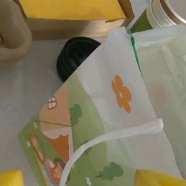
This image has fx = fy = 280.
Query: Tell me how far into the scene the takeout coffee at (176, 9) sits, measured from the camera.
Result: It's roughly 42.5 centimeters from the lens.
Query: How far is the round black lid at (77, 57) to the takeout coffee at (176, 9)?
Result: Somewhere around 16.7 centimeters.
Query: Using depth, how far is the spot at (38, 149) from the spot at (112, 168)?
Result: approx 14.6 centimeters
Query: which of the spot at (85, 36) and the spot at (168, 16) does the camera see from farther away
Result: The spot at (85, 36) sits farther back.
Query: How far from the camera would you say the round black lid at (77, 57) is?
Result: It's roughly 44.8 centimeters from the lens.
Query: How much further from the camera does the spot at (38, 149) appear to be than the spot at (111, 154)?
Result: Close to 12.7 centimeters.
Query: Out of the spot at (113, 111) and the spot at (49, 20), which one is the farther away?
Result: The more distant is the spot at (49, 20).
